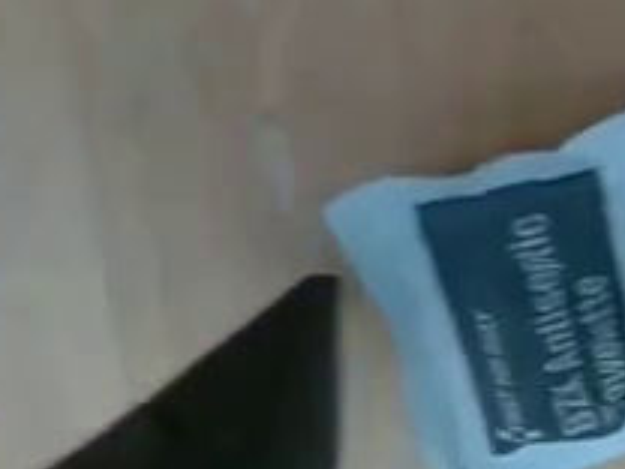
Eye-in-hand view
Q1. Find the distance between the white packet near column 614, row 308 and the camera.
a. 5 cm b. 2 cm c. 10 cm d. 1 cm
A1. c.

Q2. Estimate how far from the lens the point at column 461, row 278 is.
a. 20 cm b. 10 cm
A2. b.

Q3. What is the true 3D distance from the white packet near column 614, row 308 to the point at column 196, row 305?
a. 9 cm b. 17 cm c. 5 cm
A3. c.

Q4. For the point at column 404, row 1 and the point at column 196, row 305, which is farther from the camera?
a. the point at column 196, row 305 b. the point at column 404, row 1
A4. a.

